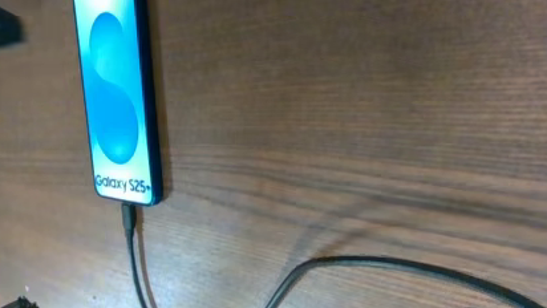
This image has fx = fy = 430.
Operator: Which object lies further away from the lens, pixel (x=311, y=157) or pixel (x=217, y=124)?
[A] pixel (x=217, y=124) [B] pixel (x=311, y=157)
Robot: [A] pixel (x=217, y=124)
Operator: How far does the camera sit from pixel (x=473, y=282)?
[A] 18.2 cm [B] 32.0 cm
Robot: [A] 18.2 cm
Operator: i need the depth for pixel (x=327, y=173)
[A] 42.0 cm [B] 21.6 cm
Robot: [B] 21.6 cm
